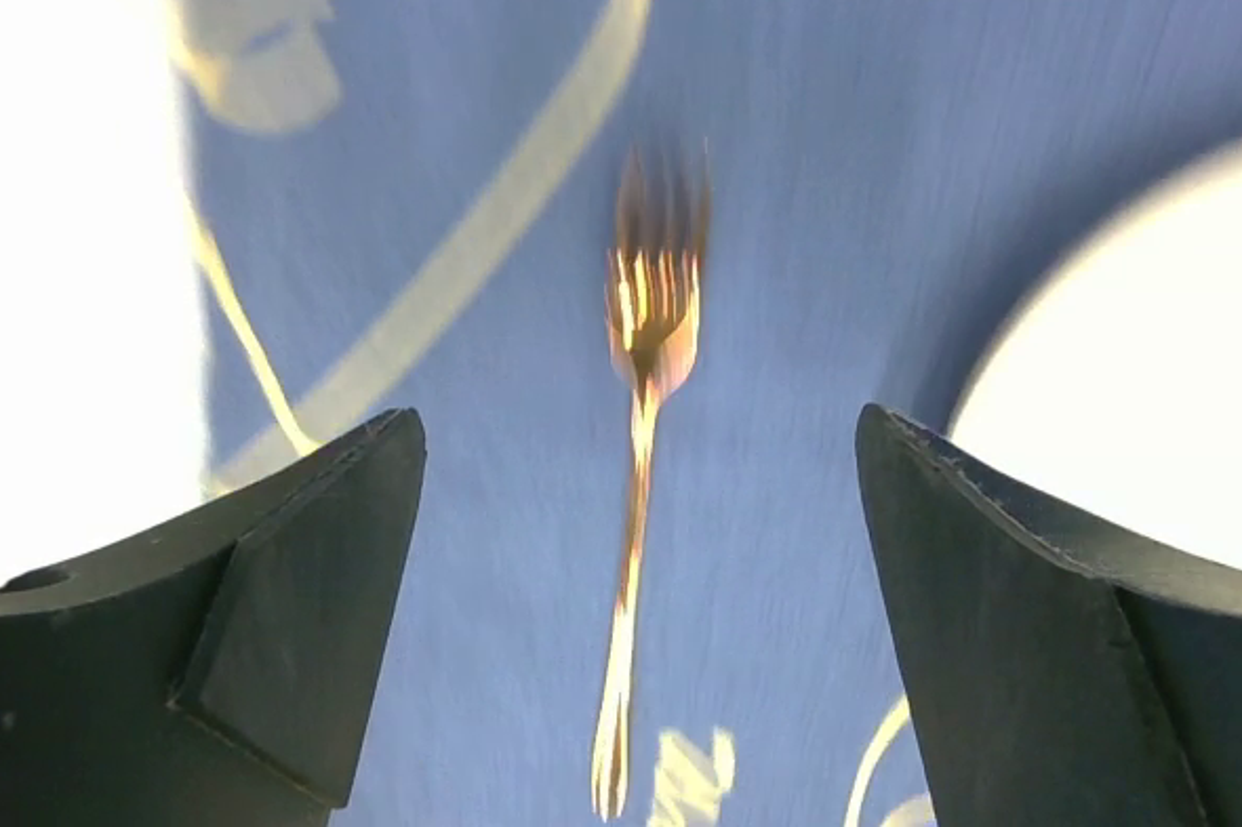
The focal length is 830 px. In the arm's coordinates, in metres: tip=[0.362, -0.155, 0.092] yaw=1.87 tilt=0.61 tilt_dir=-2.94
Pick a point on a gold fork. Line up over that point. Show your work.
Gold fork: pixel (655, 259)
Going straight down, the gripper lands at: (621, 322)
Error right in the picture ≈ 0.008 m
Error up in the picture ≈ 0.017 m
Picture right, in the arm's axes = (cos(yaw), sin(yaw)) = (cos(1.87), sin(1.87)) = (-0.295, 0.956)
Picture up, in the arm's axes = (-sin(yaw), cos(yaw)) = (-0.956, -0.295)
Move = error right × picture right + error up × picture up = 0.008 × (-0.295, 0.956) + 0.017 × (-0.956, -0.295) = (-0.019, 0.003) m
New position = tip + move = (0.362, -0.155) + (-0.019, 0.003) = (0.343, -0.152) m
Length of the move = √((-0.019)² + 0.003²) = 0.019 m
Lined up before moving (within 0.02 m)? 0.019 < 0.02, so yes
